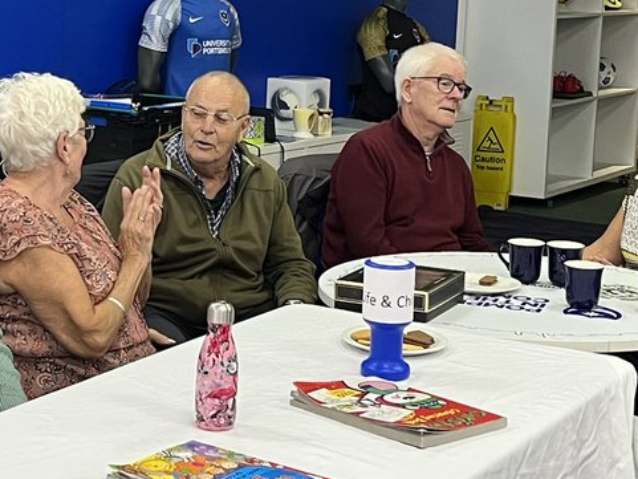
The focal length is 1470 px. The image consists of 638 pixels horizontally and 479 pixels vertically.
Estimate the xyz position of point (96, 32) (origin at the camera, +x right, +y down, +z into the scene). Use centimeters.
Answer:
(-95, -89, 622)

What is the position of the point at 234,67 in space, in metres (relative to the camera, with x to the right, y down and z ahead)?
(-0.40, -0.81, 6.89)

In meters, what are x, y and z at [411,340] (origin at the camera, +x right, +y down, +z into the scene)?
(0.18, 0.20, 2.98)

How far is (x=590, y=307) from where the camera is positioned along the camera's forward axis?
360cm

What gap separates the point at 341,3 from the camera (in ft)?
26.2

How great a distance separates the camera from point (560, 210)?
9.12 meters

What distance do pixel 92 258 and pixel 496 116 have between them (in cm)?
592

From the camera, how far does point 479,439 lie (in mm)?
2431

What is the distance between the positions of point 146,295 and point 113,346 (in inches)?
11.7

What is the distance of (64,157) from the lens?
3.23m

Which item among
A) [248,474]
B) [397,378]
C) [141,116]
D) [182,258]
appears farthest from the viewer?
[141,116]

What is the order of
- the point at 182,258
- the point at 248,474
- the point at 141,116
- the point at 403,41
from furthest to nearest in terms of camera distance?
the point at 403,41, the point at 141,116, the point at 182,258, the point at 248,474

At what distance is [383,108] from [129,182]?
13.7ft

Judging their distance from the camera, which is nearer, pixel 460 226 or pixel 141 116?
pixel 460 226

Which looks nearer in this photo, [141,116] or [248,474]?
[248,474]

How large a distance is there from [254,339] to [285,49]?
4664 mm

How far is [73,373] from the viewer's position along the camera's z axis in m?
3.25

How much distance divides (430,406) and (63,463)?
66 centimetres

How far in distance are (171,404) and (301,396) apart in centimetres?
22

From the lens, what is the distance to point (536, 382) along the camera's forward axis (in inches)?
110

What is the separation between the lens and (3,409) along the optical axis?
300 cm

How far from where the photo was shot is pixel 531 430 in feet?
8.20

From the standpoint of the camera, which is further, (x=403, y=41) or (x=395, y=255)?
(x=403, y=41)
